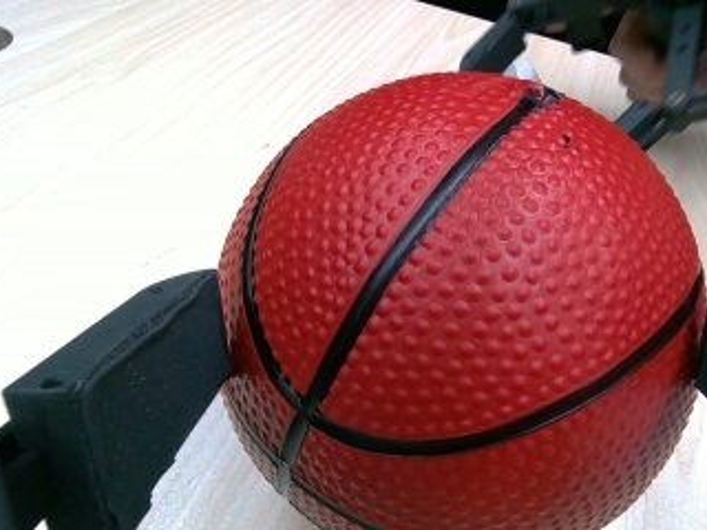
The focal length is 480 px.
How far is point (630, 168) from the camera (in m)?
0.081
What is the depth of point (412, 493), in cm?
8.3
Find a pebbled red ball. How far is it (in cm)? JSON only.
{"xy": [465, 299], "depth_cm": 6.9}
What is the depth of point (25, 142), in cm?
25.1
